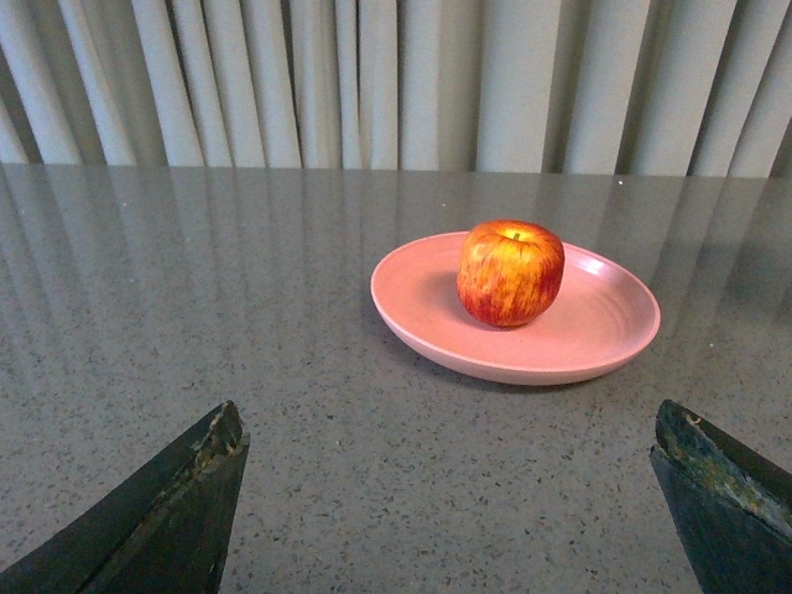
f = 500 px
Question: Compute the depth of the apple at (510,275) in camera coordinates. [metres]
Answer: 0.303 m.

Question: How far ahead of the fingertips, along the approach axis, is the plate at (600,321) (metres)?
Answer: 0.218 m.

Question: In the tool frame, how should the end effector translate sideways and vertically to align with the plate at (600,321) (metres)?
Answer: 0.137 m to the right, 0.115 m down.

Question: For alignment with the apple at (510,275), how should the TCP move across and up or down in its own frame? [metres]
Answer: 0.062 m to the right, 0.067 m down.

